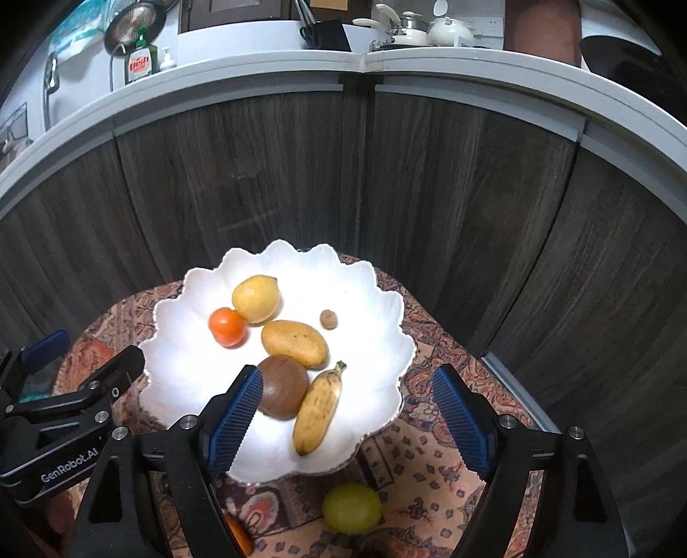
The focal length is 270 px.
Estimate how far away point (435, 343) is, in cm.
30.5
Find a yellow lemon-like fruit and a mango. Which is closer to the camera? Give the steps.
Yellow lemon-like fruit: at (256, 297), depth ≈ 29.1 cm
Mango: at (294, 342), depth ≈ 26.1 cm
Depths: 26.1 < 29.1
Closer to the camera: mango
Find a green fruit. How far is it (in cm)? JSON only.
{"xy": [352, 506], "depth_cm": 15.0}
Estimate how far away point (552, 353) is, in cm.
24.9
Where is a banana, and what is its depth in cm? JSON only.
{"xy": [318, 407], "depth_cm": 21.6}
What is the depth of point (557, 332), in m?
0.24
